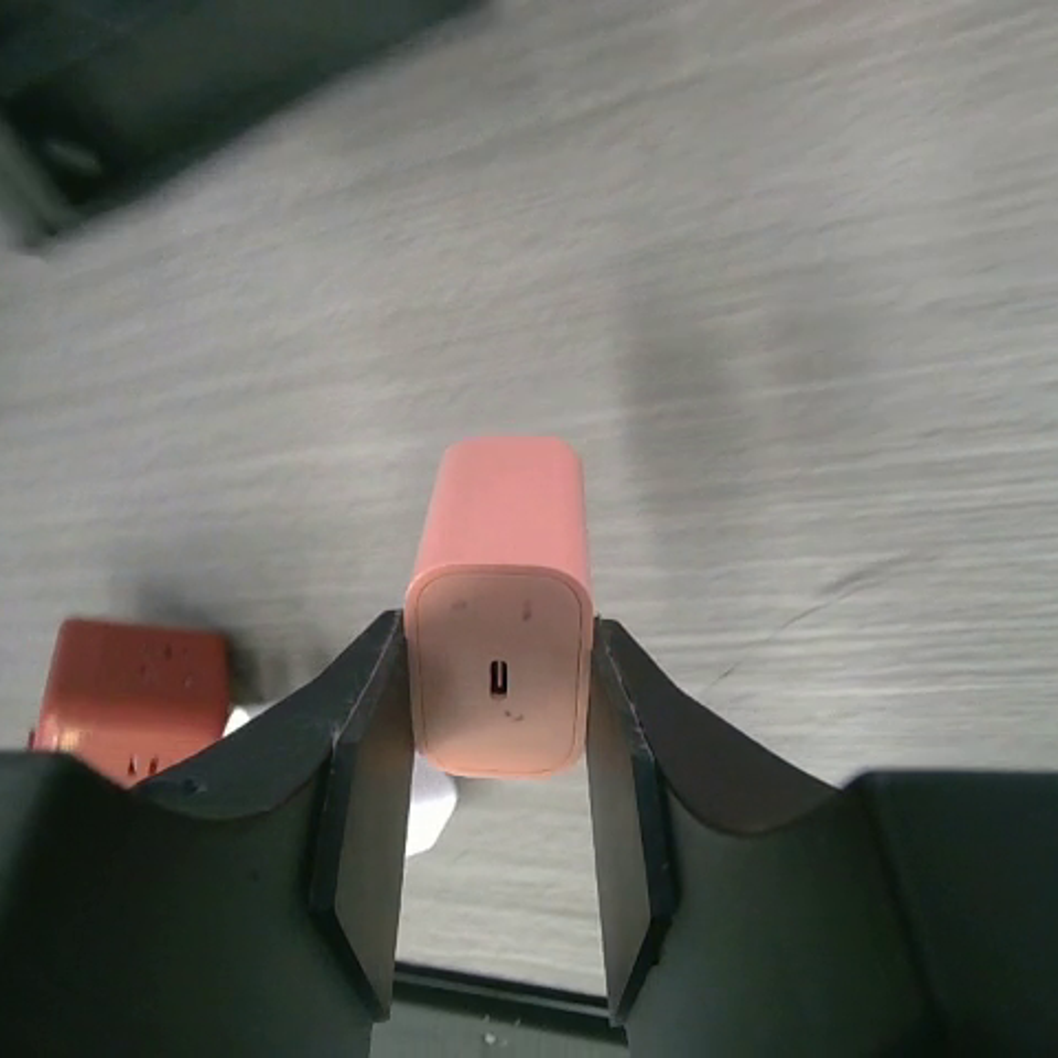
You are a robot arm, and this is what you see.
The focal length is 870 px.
true width of the pink adapter	27 mm
the pink adapter camera range	124 mm
the pink adapter longest dimension	57 mm
